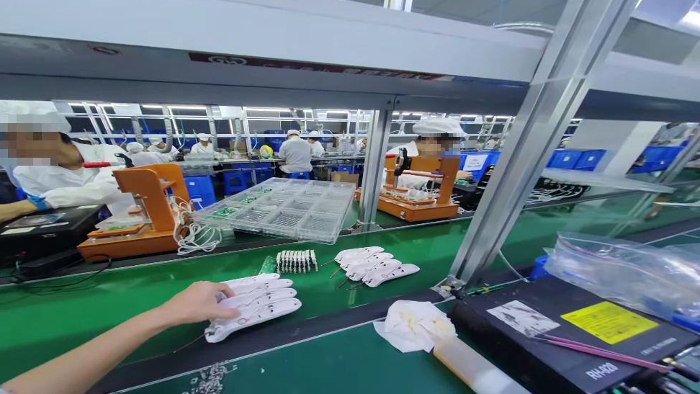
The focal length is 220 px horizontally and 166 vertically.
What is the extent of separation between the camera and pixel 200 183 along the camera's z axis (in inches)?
102.00

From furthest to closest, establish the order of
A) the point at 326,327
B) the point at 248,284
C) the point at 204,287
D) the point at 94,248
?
the point at 94,248
the point at 248,284
the point at 326,327
the point at 204,287

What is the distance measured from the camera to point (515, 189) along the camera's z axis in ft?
1.18

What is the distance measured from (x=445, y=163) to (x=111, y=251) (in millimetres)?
1023

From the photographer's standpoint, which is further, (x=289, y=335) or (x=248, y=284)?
(x=248, y=284)

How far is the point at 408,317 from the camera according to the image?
338 mm

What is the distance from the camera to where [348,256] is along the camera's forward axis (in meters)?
0.54

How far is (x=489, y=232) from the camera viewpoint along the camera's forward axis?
39.2 centimetres

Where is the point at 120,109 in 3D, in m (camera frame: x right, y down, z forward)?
(-2.879, -1.471, 2.535)

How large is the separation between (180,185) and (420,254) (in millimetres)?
1084

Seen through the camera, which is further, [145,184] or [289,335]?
[145,184]

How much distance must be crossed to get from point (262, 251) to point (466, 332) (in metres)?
0.60

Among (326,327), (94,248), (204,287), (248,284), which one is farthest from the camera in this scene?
(94,248)

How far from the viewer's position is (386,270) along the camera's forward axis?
0.49 meters

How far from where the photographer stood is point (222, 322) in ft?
0.89

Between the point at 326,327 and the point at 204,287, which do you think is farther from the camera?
the point at 326,327

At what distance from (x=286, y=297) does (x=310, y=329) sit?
7.9cm

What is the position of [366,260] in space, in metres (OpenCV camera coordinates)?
(0.038, 0.204, 0.527)

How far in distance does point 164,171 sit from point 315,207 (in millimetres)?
599

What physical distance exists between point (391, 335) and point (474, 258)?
0.730ft

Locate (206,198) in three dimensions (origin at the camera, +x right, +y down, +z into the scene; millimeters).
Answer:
(-1755, 7, 2492)

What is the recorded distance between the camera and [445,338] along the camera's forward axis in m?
0.30

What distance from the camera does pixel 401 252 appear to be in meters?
1.04
